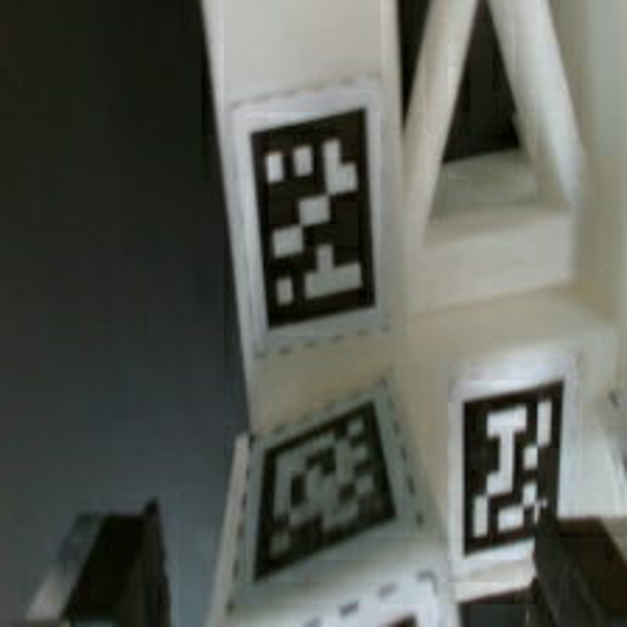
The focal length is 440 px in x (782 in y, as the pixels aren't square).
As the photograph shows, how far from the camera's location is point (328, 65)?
74 millimetres

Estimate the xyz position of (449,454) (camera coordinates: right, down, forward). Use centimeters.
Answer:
(2.6, 1.7, 8.9)

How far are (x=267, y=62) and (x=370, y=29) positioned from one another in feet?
0.057

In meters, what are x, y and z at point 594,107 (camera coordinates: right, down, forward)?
(0.054, -0.022, 0.086)

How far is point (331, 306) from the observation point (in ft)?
0.268

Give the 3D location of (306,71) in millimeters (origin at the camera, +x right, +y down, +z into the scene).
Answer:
(-2, -22, 74)

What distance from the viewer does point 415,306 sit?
0.301ft

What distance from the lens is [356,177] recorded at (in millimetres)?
78

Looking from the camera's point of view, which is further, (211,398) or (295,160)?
(211,398)

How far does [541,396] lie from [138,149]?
14.5 cm

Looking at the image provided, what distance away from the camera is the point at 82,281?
177mm

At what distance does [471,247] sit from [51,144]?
6.07 inches

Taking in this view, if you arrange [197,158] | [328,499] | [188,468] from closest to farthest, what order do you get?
[328,499]
[197,158]
[188,468]

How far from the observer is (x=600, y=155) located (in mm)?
86

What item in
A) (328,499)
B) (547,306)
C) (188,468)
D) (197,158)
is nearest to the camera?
(328,499)

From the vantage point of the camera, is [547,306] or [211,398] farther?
[211,398]

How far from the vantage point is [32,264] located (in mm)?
174

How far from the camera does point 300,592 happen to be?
0.058 metres

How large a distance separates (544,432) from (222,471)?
0.465 ft

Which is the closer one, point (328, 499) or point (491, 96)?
point (328, 499)

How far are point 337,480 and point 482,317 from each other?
0.040 meters

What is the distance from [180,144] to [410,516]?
138mm

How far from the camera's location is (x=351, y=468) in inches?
2.74
